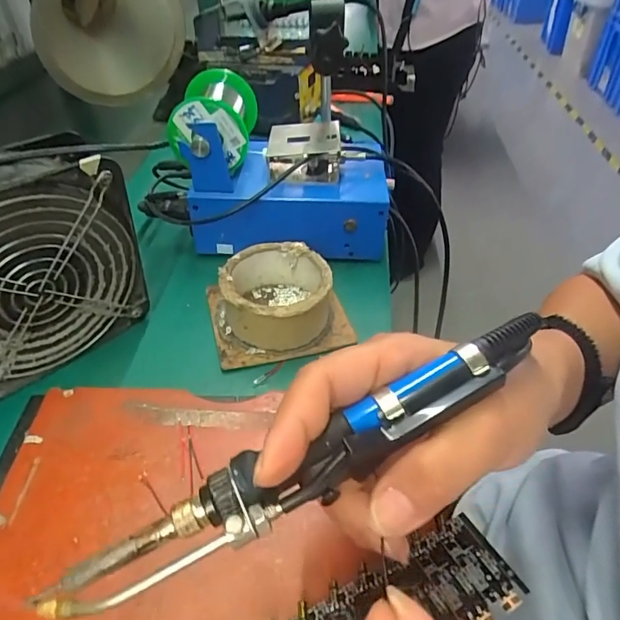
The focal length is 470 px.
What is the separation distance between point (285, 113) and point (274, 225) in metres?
0.266

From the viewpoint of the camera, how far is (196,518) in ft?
0.556

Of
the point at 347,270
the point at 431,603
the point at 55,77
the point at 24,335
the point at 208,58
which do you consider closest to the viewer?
the point at 431,603

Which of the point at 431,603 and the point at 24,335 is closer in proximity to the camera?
the point at 431,603

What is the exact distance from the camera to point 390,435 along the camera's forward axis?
0.176 m

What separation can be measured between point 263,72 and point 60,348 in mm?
446

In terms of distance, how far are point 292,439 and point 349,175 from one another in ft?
1.085

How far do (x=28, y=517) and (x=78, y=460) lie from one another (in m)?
0.036

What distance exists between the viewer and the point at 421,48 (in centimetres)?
106.7

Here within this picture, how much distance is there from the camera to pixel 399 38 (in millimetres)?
1099

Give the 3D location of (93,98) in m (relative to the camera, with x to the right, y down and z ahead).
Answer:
(-0.282, -0.275, 0.593)

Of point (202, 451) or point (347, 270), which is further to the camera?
point (347, 270)

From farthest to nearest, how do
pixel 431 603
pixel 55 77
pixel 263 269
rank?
pixel 55 77
pixel 263 269
pixel 431 603

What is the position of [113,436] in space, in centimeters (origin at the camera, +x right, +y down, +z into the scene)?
(-11.6, 7.4, 27.5)

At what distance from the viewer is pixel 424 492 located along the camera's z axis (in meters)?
0.169

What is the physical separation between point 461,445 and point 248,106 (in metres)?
0.388

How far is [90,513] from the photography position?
243 millimetres

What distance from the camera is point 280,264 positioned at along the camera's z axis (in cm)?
40.9

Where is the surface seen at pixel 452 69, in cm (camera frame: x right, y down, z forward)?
(31.9, -54.4, 107.6)

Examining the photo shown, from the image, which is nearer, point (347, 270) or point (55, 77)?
point (347, 270)

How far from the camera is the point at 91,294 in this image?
0.336 m

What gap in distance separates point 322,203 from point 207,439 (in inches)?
9.01

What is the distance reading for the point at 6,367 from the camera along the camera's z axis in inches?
12.38
